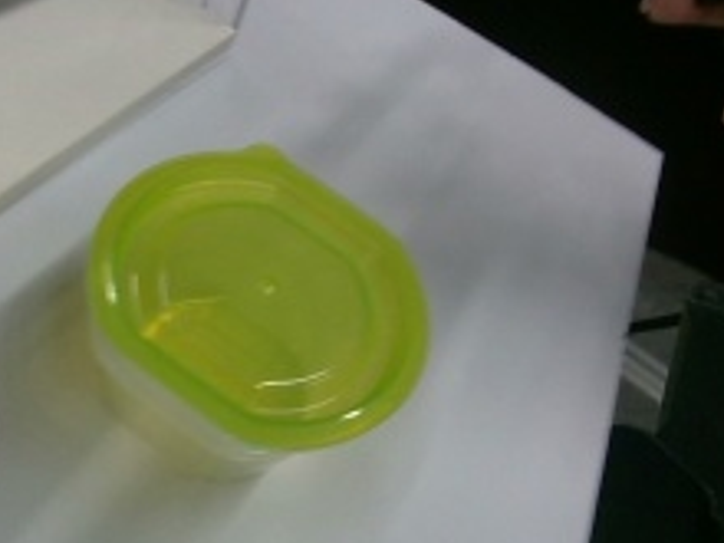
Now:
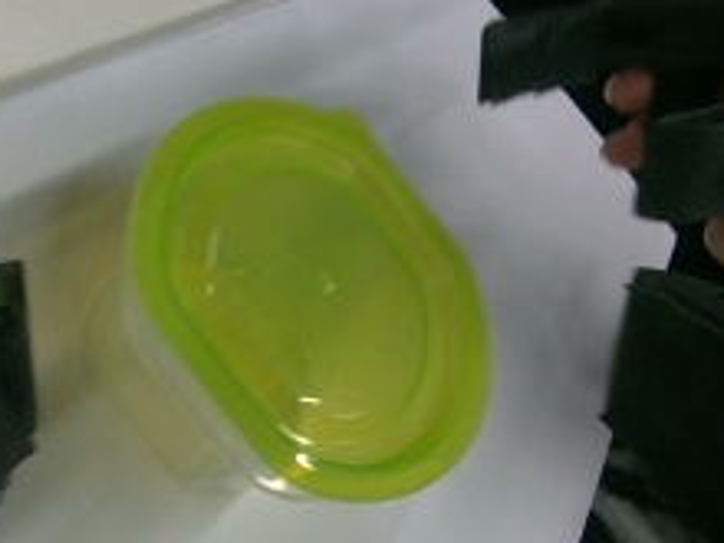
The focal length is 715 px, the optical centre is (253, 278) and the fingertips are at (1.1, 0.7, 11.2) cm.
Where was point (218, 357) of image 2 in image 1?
[181, 365]
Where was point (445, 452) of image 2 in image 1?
[405, 378]
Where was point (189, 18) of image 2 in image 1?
[134, 105]
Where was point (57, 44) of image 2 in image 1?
[26, 160]
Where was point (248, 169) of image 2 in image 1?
[182, 215]
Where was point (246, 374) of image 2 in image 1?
[209, 375]
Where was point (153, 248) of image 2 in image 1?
[110, 297]
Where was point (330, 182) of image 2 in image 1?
[255, 205]
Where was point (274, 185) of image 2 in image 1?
[208, 222]
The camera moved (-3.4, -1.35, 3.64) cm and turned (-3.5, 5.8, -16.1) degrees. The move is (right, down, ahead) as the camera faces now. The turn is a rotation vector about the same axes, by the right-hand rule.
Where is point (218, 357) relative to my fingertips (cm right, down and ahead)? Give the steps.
In image 1: (181, 365)
Lens distortion: small
Without the rotation = (181, 365) rotated by (3.5, -5.8, 16.1) degrees = (93, 289)
Shift in x = 93 − 218 = -125 px
Pixels from centre = 93 − 253 = -160 px
Depth = (focal length × move right − pixels from centre × move ahead) ÷ shift = (715 × (-3.4) − (-160) × 3.64) ÷ (-125) = (-2431 − (-582.4)) ÷ (-125) = -1848.6 ÷ (-125) = 14.8 cm
Right of the camera = (x − centre x) × depth ÷ focal length = (218 − 253) × 14.8 ÷ 715 = -0.7 cm
Down from the camera = (y − centre y) × depth ÷ focal length = (357 − 278) × 14.8 ÷ 715 = 1.6 cm
Offset = (right, down, depth) − fingertips = (-0.7, 1.6, 14.8) − (1.1, 0.7, 11.2) = (-1.8, 0.9, 3.6) cm
If I closed now, would that point be between the fingertips? no
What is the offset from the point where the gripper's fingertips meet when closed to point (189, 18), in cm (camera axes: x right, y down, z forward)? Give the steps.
In image 1: (134, 105)
Lens distortion: small
Without the rotation = (134, 105) rotated by (3.5, -5.8, 16.1) degrees = (118, 17)
Shift in x = 118 − 189 = -71 px
Pixels from centre = 118 − 253 = -135 px
Depth = (focal length × move right − pixels from centre × move ahead) ÷ shift = (715 × (-3.4) − (-135) × 3.64) ÷ (-71) = (-2431 − (-491.4)) ÷ (-71) = -1939.6 ÷ (-71) = 27.3 cm
Right of the camera = (x − centre x) × depth ÷ focal length = (189 − 253) × 27.3 ÷ 715 = -2.4 cm
Down from the camera = (y − centre y) × depth ÷ focal length = (18 − 278) × 27.3 ÷ 715 = -9.9 cm
Offset = (right, down, depth) − fingertips = (-2.4, -9.9, 27.3) − (1.1, 0.7, 11.2) = (-3.5, -10.6, 16.1) cm
If I closed now, would that point be between the fingertips? no
